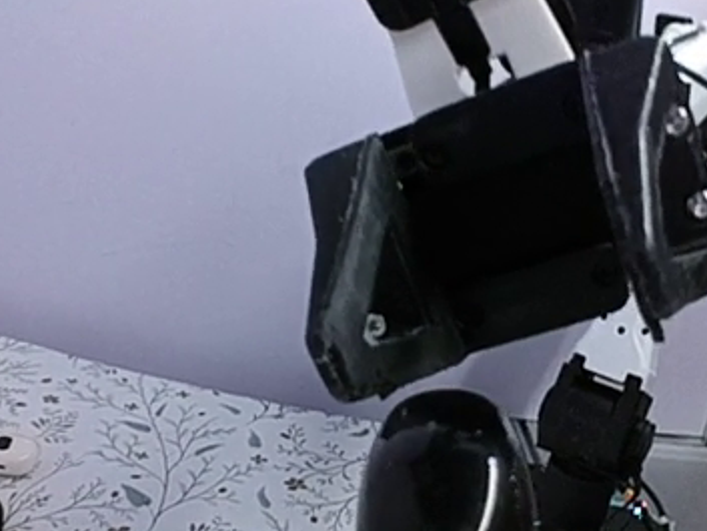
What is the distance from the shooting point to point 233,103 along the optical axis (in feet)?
2.242

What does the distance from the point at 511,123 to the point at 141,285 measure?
63.4 cm

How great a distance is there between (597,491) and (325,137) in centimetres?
42.4

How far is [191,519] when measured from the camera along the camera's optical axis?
48.2cm

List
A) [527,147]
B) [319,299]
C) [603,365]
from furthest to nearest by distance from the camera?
[603,365] > [527,147] > [319,299]

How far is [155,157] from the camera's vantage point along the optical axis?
2.305 ft

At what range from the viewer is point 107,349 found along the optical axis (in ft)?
2.484

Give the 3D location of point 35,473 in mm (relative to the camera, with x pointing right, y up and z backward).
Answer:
(-255, -164, -488)

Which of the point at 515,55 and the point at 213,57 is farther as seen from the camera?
the point at 213,57

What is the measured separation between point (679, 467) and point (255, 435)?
0.453 m

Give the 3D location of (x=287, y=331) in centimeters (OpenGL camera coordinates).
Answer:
(-7.2, -7.1, -73.5)

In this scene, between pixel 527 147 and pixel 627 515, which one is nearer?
pixel 527 147

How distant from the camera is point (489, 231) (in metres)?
0.182

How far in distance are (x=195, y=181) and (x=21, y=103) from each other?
231 millimetres

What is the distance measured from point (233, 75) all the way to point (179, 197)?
0.460 ft

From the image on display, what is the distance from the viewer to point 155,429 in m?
0.600

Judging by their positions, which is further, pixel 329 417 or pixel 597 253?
pixel 329 417

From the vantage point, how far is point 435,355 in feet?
0.541

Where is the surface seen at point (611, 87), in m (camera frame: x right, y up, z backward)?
(0.054, 0.038, -0.134)

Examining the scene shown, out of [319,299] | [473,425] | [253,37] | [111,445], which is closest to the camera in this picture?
[473,425]

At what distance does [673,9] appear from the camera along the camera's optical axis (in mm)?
624

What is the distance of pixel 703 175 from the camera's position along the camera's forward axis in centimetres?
14.9

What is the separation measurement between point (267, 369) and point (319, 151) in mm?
245
